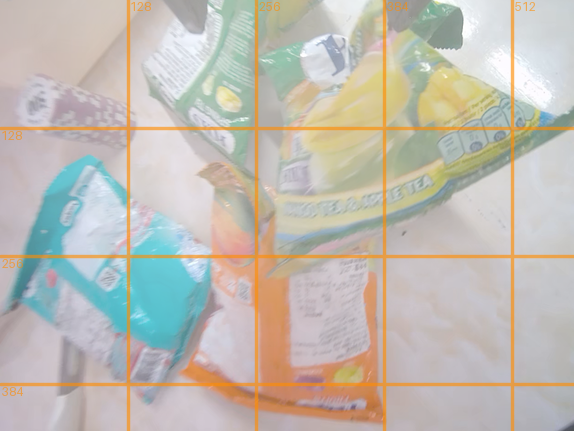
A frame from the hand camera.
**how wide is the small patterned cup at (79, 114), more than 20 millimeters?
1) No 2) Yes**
2

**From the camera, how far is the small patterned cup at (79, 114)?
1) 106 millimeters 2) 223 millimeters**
2

